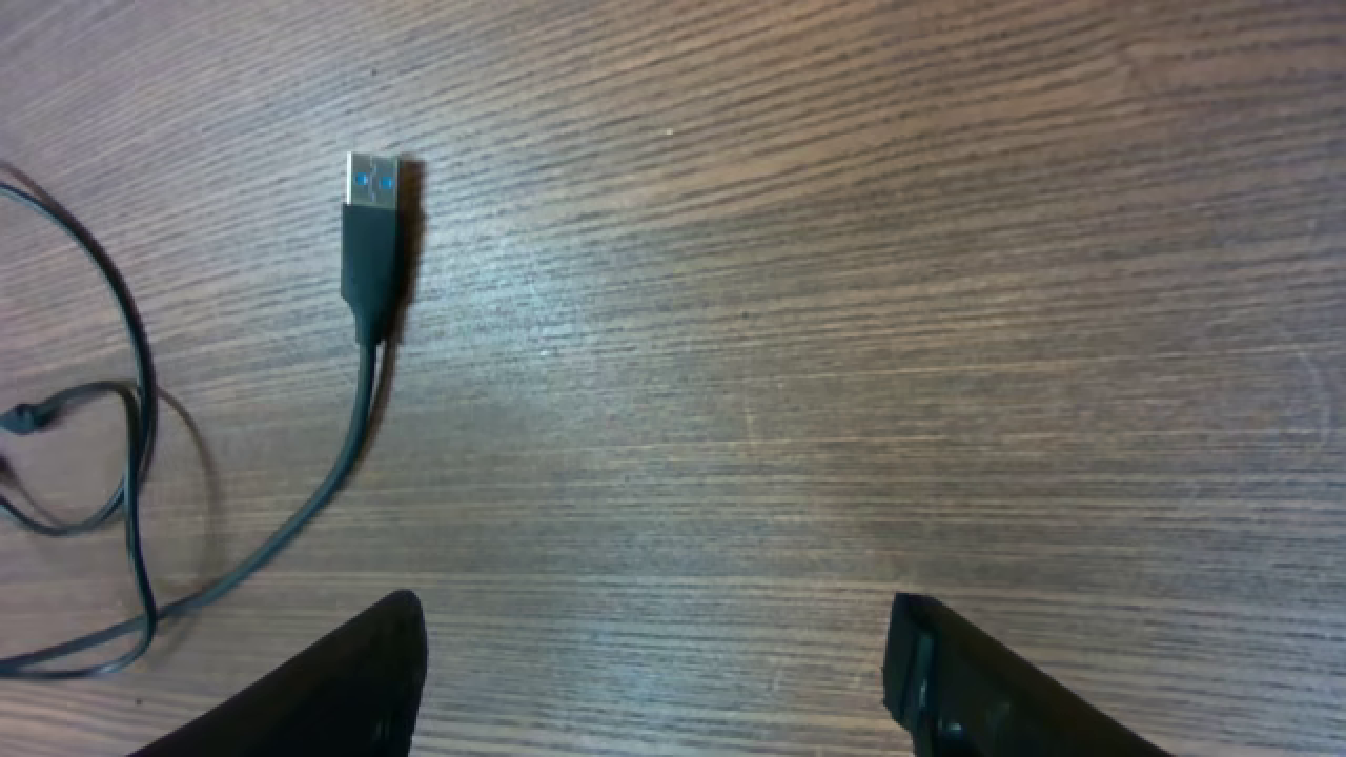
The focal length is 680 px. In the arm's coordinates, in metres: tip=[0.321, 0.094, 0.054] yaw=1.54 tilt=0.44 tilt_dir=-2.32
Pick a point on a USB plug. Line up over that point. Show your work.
USB plug: pixel (371, 219)
Where the gripper would land: (760, 491)
Error right in the picture ≈ -0.102 m
Error up in the picture ≈ 0.063 m
Picture right, in the arm's axes = (cos(yaw), sin(yaw)) = (cos(1.54), sin(1.54)) = (0.031, 1.000)
Picture up, in the arm's axes = (-sin(yaw), cos(yaw)) = (-1.000, 0.031)
Move = error right · picture right + error up · picture up = -0.102 · (0.031, 1.000) + 0.063 · (-1.000, 0.031) = (-0.066, -0.100) m
Goal = tip + move = (0.321, 0.094) + (-0.066, -0.100) = (0.255, -0.006) m
Distance to move = √((-0.066)² + (-0.100)²) = 0.120 m
Lined up already (within 0.02 m)? 0.120 ≥ 0.02, so no
